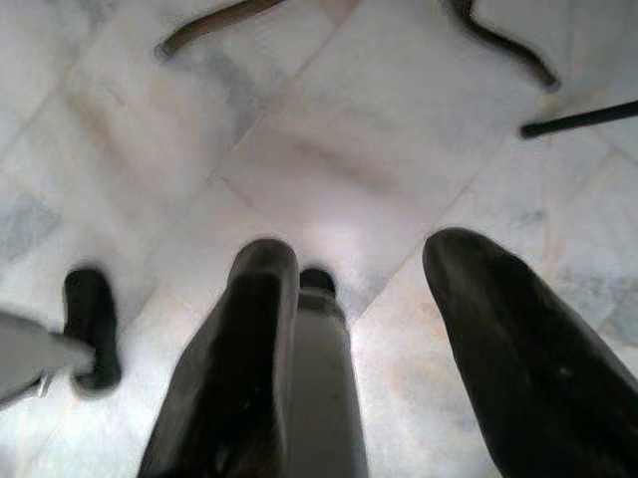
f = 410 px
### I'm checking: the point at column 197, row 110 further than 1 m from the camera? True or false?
false

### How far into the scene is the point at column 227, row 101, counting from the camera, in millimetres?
roughly 620 mm

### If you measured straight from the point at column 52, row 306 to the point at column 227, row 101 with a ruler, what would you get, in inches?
roughly 16.2 in

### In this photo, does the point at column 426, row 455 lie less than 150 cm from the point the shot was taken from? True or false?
true

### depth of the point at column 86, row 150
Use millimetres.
roughly 612 mm

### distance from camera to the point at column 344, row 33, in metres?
roughly 0.614 m

